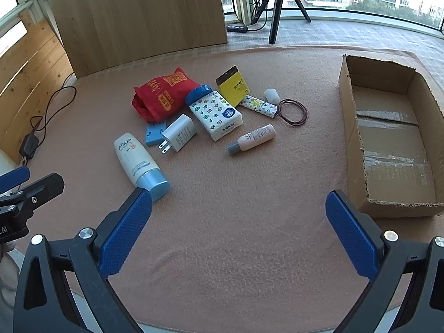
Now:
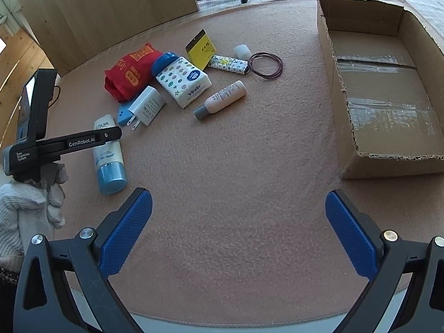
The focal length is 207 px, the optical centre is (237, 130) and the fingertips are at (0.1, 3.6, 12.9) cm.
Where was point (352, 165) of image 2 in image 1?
[361, 208]
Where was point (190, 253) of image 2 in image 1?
[216, 272]
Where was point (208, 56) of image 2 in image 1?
[241, 94]
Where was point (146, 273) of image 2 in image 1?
[167, 288]
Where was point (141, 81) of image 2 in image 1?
[173, 107]
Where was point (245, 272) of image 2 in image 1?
[265, 290]
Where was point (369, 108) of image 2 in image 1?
[376, 160]
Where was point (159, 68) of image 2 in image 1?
[194, 98]
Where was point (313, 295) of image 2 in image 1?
[320, 311]
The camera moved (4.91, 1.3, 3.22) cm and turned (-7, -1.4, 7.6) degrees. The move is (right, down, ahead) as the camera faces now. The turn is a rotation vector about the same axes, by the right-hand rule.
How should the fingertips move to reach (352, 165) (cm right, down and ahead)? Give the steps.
Same point in image 1: (361, 208)
Lens distortion: too large to triangulate
Depth by eye: about 15.3 cm
Right of the camera: about 9.6 cm
Down from the camera: about 3.0 cm
From the fingertips = (right, down, depth) - fingertips = (9.6, 3.0, 15.3) - (0.1, 3.6, 12.9) = (9.5, -0.6, 2.4) cm
Between the fingers? no
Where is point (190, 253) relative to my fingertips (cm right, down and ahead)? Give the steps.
Same point in image 1: (216, 272)
Lens distortion: too large to triangulate
Depth by eye: about 18.3 cm
Right of the camera: about -4.9 cm
Down from the camera: about 12.7 cm
From the fingertips = (right, down, depth) - fingertips = (-4.9, 12.7, 18.3) - (0.1, 3.6, 12.9) = (-5.0, 9.1, 5.4) cm
Between the fingers? no
